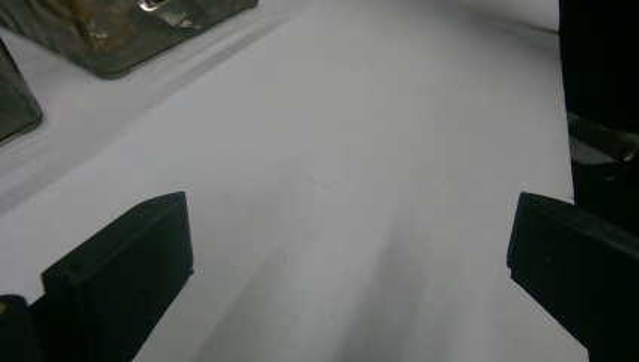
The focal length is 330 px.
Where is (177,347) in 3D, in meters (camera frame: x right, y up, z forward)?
(-0.048, -0.055, 0.108)

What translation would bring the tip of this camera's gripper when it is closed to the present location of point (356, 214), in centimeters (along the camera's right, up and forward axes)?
(0.8, -0.8, 4.2)

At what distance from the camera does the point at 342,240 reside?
0.14 metres

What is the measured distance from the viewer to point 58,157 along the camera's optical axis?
14.6cm

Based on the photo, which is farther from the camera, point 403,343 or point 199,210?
point 199,210

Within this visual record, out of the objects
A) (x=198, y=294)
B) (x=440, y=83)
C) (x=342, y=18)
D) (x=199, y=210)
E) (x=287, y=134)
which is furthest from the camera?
(x=342, y=18)

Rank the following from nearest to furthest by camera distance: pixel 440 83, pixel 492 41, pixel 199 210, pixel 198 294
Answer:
pixel 198 294 < pixel 199 210 < pixel 440 83 < pixel 492 41

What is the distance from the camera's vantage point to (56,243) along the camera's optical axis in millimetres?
123

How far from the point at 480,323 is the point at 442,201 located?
6.1cm

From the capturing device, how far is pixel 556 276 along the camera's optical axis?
0.07m

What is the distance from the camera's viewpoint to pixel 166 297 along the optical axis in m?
0.07

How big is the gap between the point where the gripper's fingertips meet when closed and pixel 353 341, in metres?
0.05

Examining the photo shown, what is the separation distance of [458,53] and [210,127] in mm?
224

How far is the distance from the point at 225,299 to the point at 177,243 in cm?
5.1

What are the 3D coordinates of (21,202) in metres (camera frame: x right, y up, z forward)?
(-0.120, -0.009, 0.130)

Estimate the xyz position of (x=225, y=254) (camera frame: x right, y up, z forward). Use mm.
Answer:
(-38, -29, 132)

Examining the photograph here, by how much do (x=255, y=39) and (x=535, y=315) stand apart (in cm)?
23.3

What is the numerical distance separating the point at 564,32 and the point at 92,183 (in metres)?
0.47

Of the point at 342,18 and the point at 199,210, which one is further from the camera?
the point at 342,18

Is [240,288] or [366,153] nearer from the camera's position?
[240,288]

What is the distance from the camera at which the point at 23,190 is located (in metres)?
0.13

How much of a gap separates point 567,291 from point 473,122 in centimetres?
17.3

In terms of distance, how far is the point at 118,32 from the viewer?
0.17 metres

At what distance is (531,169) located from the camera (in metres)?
0.20

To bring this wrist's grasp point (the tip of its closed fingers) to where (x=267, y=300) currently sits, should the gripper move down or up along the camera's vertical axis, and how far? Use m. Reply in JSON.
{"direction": "down", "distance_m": 0.038}

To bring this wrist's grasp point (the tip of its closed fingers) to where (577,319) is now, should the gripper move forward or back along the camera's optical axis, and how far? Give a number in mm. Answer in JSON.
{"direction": "back", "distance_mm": 48}

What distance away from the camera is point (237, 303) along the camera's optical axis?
12.0 cm
